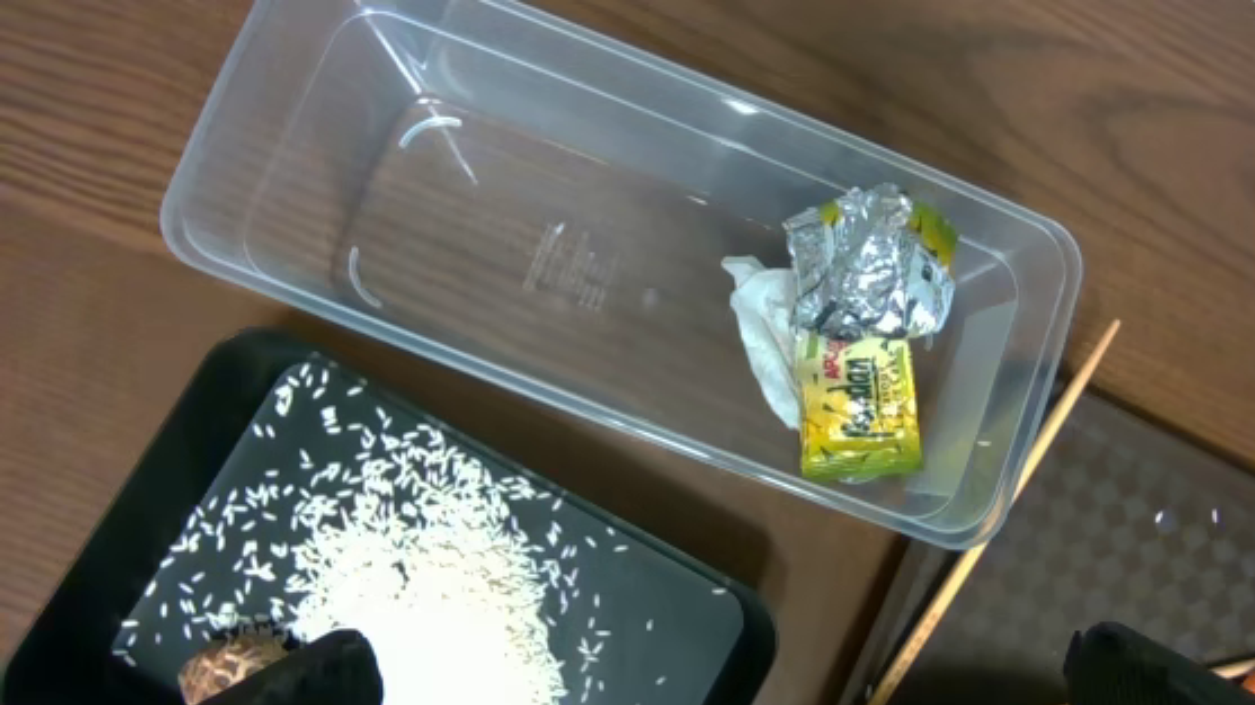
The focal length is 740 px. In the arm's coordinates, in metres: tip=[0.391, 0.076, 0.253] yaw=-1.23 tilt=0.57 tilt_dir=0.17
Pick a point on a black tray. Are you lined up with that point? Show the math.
Black tray: pixel (82, 699)
Going straight down, the gripper lands at: (664, 536)
Offset right in the image ≈ -0.249 m
Offset up in the image ≈ -0.071 m
Image right, in the arm's axes = (cos(yaw), sin(yaw)) = (cos(-1.23), sin(-1.23)) = (0.334, -0.942)
Image up, in the arm's axes = (-sin(yaw), cos(yaw)) = (0.942, 0.334)
Move = offset right × image right + offset up × image up = -0.249 × (0.334, -0.942) + (-0.071) × (0.942, 0.334) = (-0.150, 0.211) m
Target = tip + move = (0.391, 0.076) + (-0.150, 0.211) = (0.241, 0.287) m
Distance to move = √((-0.150)² + 0.211²) = 0.259 m
Lined up (within 0.02 m)? 0.259 ≥ 0.02, so no
